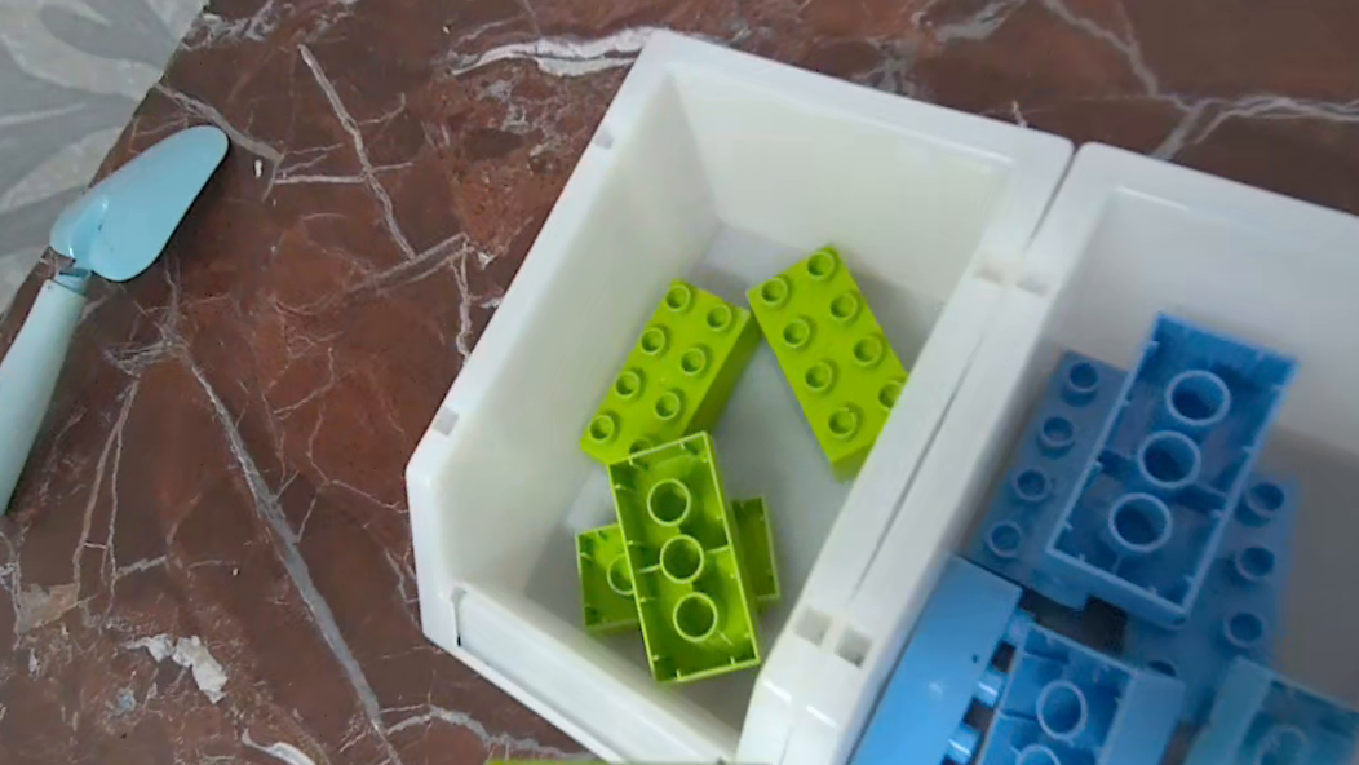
If the pale blue trowel were knocked straight sideways toward the closer of the photo's left and right edges, which edge would it head for, left or right?
left

If the image were wrongly displayed as its mirror image, which way would one look from the green brick at [669, 390] to find the pale blue trowel, right or left?
right

